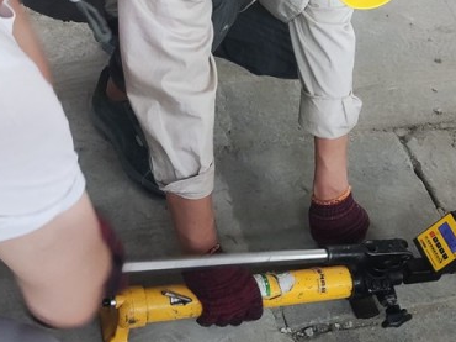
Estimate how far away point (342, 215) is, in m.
1.010
